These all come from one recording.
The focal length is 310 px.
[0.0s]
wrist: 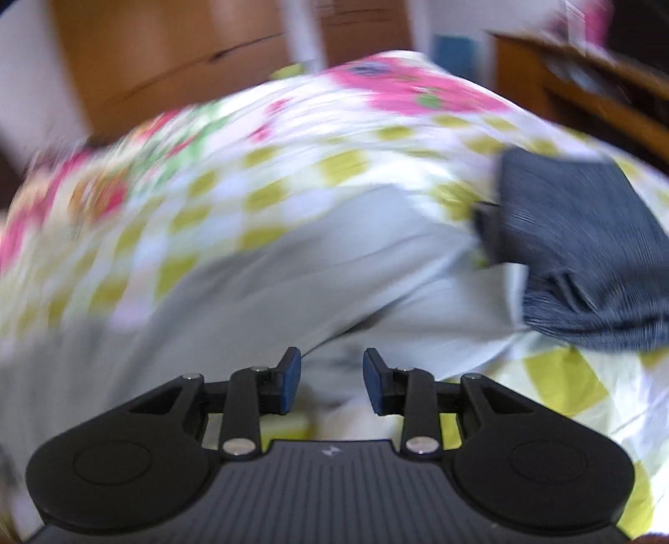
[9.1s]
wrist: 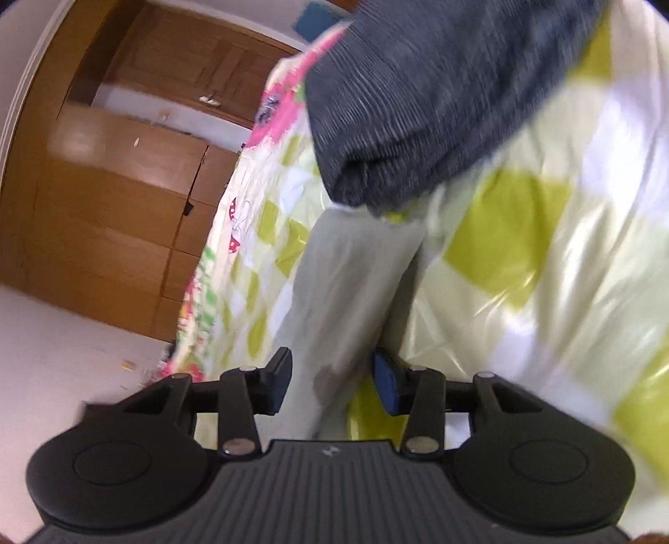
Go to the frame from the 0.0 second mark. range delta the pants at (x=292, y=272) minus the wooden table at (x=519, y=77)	-25.3in
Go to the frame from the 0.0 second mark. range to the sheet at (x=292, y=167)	16.3in
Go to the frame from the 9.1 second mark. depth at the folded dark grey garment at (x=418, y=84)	5.2in
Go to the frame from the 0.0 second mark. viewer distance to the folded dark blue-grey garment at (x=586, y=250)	7.4in
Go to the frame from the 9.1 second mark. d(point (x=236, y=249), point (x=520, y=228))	23.2in
